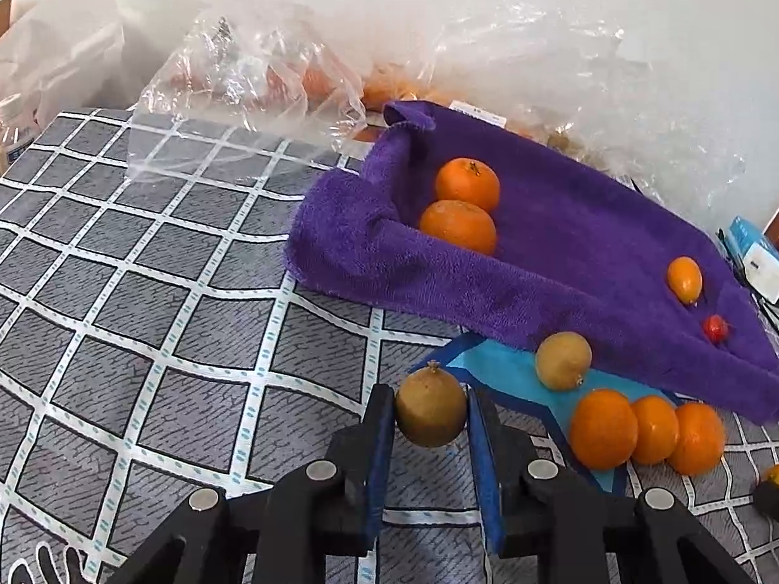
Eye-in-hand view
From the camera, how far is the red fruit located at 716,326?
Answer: 245 millimetres.
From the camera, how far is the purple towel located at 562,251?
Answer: 259 millimetres.
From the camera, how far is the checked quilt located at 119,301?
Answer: 128 millimetres.
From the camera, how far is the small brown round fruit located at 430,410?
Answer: 106 millimetres.
